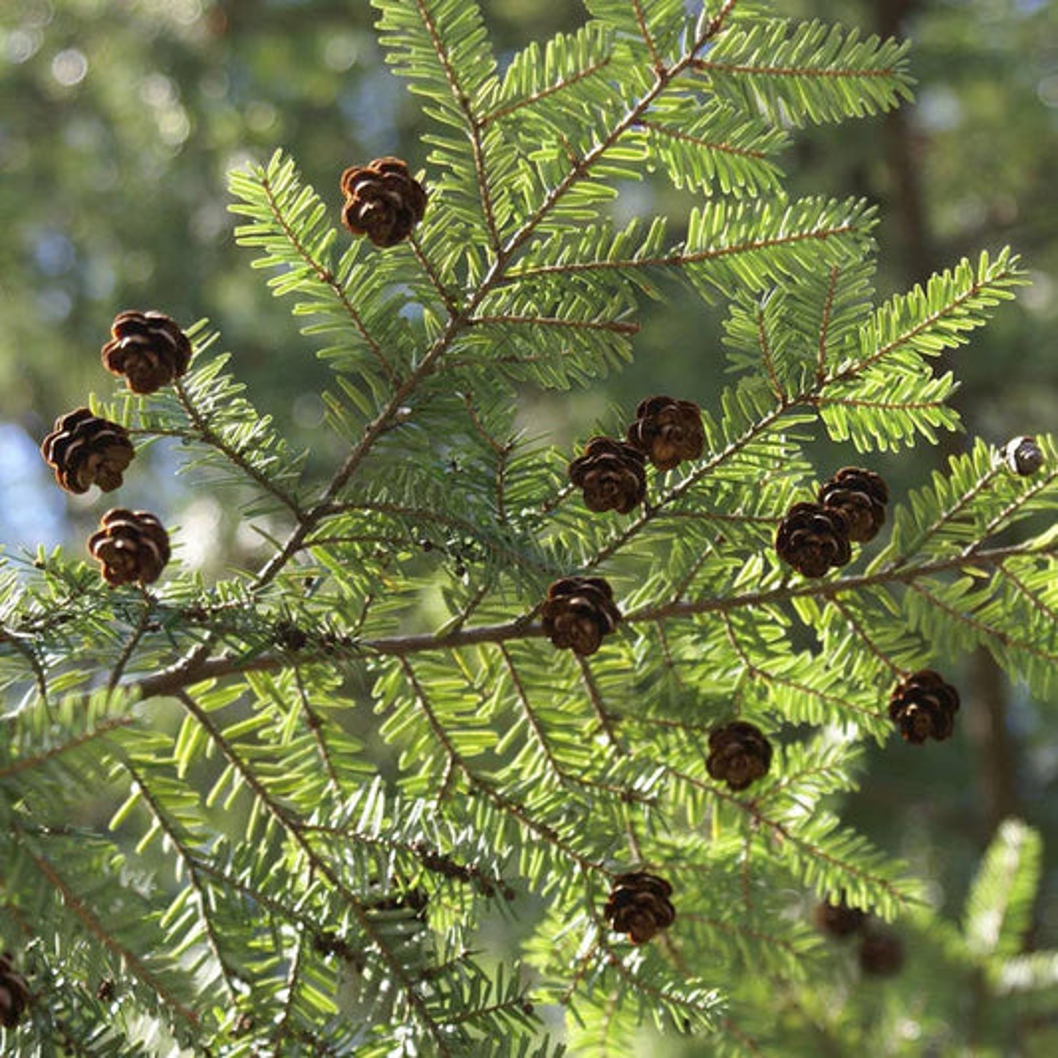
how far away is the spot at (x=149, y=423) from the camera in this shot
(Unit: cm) 39.2 cm
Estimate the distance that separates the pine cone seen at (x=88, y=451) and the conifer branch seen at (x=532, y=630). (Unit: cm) 9.8 cm
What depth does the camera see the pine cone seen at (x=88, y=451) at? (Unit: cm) 37.6 cm
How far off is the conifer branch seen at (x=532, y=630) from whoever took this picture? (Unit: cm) 40.9 cm
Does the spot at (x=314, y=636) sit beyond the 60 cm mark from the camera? no
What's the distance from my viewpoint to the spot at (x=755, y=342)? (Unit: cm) 40.9 cm
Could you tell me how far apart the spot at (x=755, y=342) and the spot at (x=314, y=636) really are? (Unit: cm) 10.9 cm
